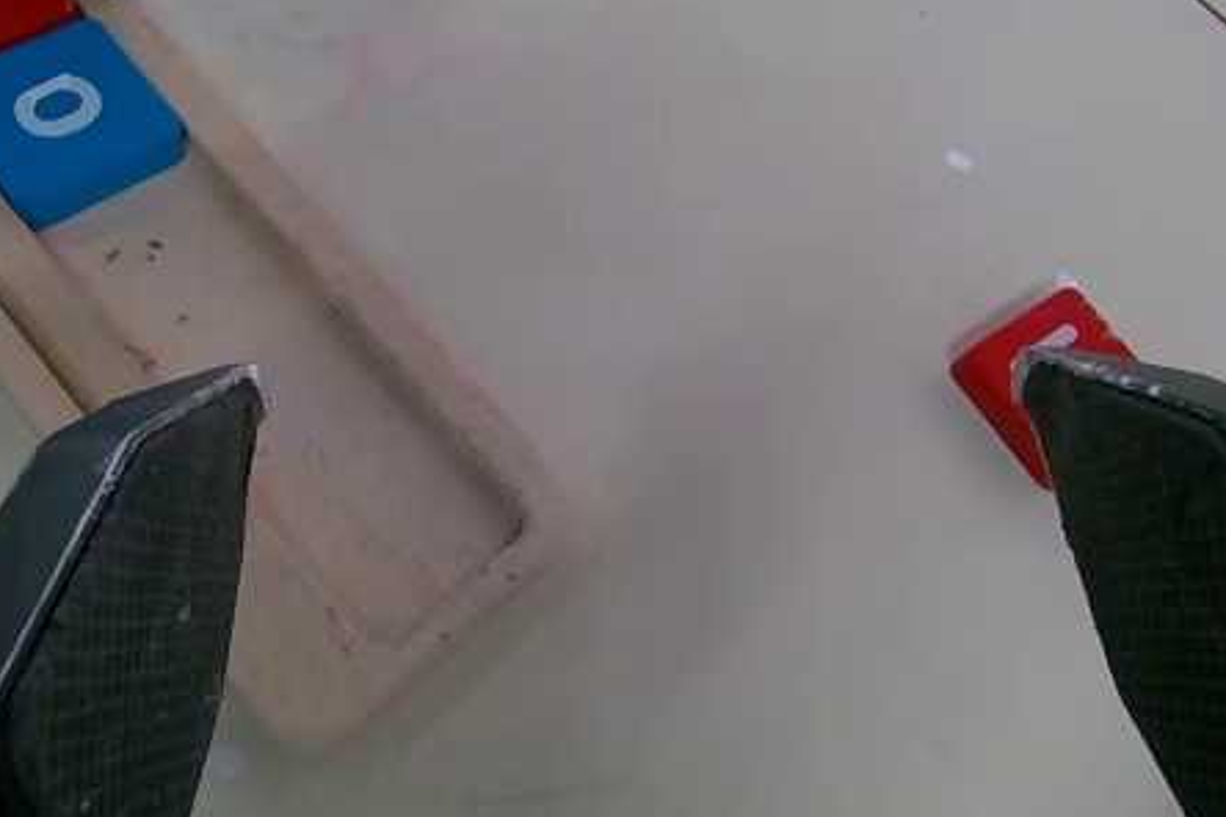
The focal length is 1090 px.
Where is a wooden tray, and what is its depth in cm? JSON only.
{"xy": [407, 509], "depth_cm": 17.3}
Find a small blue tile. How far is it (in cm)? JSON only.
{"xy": [56, 114], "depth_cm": 19.1}
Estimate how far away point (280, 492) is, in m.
0.17
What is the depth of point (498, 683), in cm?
16.5
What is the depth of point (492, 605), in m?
0.17
